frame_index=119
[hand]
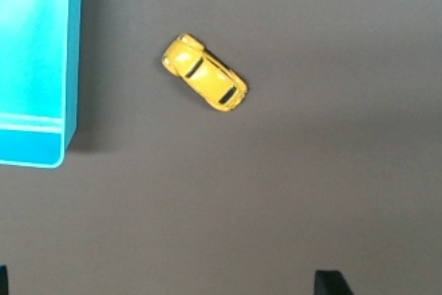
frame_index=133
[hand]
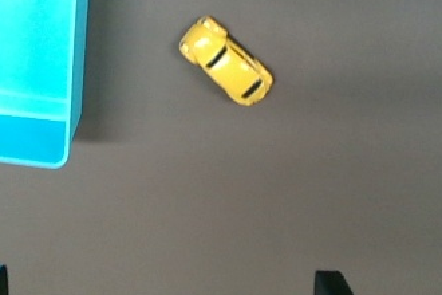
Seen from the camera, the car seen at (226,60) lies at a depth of 526 millimetres.
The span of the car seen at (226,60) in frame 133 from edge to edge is 45 millimetres.
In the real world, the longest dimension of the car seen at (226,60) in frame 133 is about 106 millimetres.
